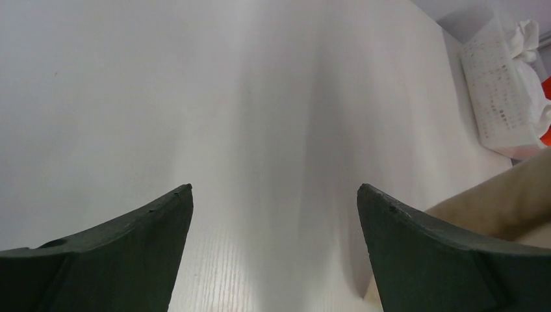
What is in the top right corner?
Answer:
A white basket or bin.
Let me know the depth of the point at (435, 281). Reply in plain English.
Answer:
Around 7.6 cm.
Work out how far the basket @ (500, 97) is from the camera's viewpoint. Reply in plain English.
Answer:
Its depth is about 60.5 cm.
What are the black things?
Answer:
They are the gripper's two fingers.
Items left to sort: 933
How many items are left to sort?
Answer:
There are 933 items left to sort.
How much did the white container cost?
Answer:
Can't tell from the photo.
